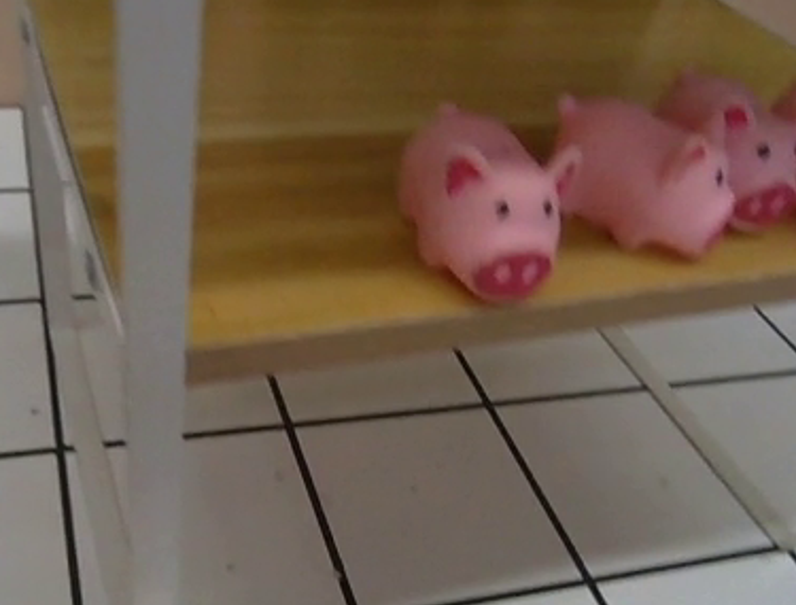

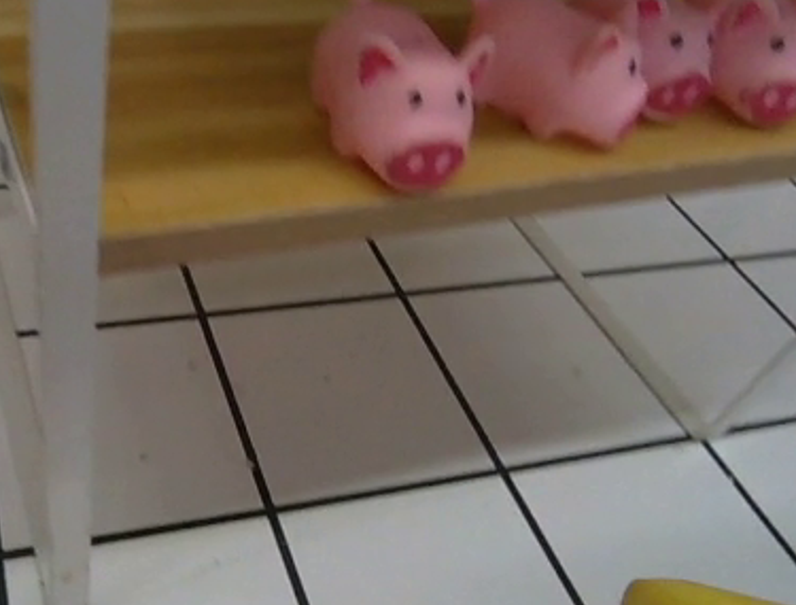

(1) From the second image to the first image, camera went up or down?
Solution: Up
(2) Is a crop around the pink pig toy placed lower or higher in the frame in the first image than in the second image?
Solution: Lower
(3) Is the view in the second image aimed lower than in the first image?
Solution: Yes
